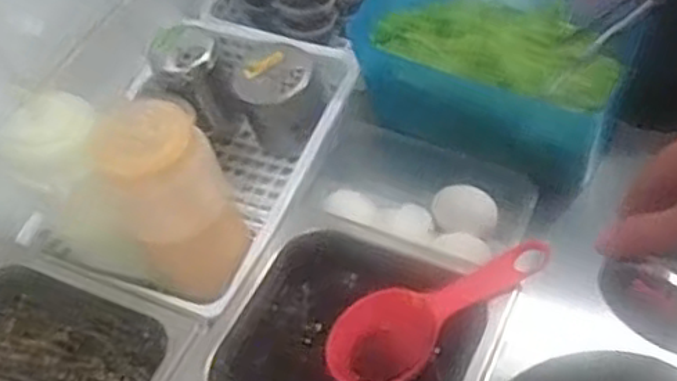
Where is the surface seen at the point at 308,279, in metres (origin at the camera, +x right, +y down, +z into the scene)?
(-0.018, 0.060, 0.590)

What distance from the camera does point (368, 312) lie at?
554mm

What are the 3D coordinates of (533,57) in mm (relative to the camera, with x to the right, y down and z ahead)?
(152, -103, 629)

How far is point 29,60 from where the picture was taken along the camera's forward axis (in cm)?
60.0

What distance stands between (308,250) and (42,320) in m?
0.187

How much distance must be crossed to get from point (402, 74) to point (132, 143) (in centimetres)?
21.8

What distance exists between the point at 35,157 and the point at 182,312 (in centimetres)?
13.3

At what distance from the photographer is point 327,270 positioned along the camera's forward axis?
0.588 meters

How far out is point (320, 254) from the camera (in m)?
0.586

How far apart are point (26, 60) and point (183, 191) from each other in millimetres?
144

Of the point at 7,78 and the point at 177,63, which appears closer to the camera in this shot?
the point at 7,78

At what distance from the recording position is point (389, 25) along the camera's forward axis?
2.189ft

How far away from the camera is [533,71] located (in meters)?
0.622

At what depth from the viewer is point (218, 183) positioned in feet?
1.865

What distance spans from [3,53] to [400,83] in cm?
26.8

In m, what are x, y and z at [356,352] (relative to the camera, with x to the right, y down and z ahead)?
(0.014, 0.102, 0.548)

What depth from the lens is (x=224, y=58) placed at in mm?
729

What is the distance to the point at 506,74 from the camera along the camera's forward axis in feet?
2.047

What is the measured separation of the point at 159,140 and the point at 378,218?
187 mm
